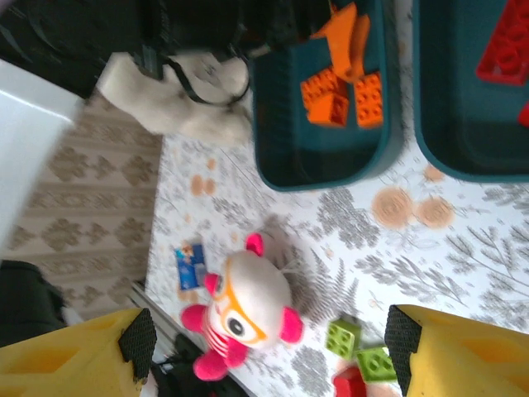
Input: After a left-right flip of the image, is the pink doll to the right or left of the lime green brick at (344, 334)?
Output: right
Input: Trimming the picture strip by strip from its bottom, does the pink doll survive longer than the red lego at (350, 385)?
Output: yes
Input: To back off from the lime green brick at (344, 334), should the gripper head right or left in the camera's view?
Output: left
Input: After the wrist spins the camera half a turn around its viewing axis, where would the red lego at (350, 385) be relative to the pink doll: right or left?
Output: left
